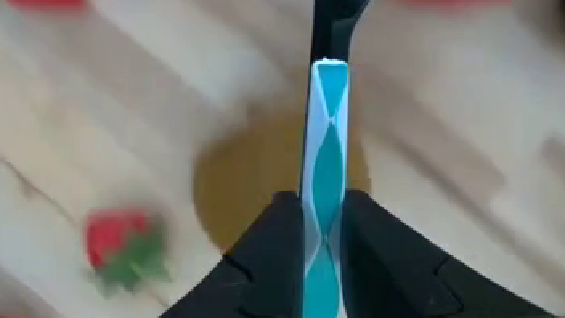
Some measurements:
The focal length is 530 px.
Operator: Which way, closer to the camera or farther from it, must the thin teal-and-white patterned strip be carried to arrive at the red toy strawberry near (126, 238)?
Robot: farther
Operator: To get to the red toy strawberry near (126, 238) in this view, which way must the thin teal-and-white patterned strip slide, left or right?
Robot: left
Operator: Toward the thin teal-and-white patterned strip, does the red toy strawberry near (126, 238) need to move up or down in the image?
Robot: up
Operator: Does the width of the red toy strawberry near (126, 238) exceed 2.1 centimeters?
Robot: yes
